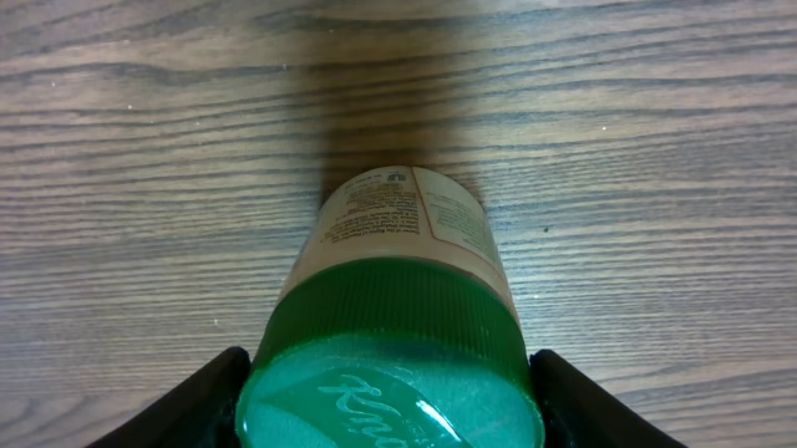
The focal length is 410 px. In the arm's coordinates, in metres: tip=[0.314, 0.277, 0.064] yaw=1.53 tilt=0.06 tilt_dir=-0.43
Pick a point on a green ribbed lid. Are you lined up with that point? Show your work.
Green ribbed lid: pixel (402, 312)
Spot straight below the gripper: (400, 227)
Error right in the picture ~ 0.002 m
Error up in the picture ~ 0.026 m (measured in the arm's xy plane; from this camera angle, the point appears below the landing spot)
Picture right, in the arm's axes = (cos(yaw), sin(yaw)) = (cos(1.53), sin(1.53)) = (0.041, 0.999)
Picture up, in the arm's axes = (-sin(yaw), cos(yaw)) = (-0.999, 0.041)
Move = error right * picture right + error up * picture up = 0.002 * (0.041, 0.999) + 0.026 * (-0.999, 0.041) = (-0.026, 0.003) m
Target = tip + move = (0.314, 0.277) + (-0.026, 0.003) = (0.288, 0.280) m
Distance to move = sqrt((-0.026)**2 + 0.003**2) = 0.026 m
Lined up (within 0.02 m)? 0.026 >= 0.02, so no
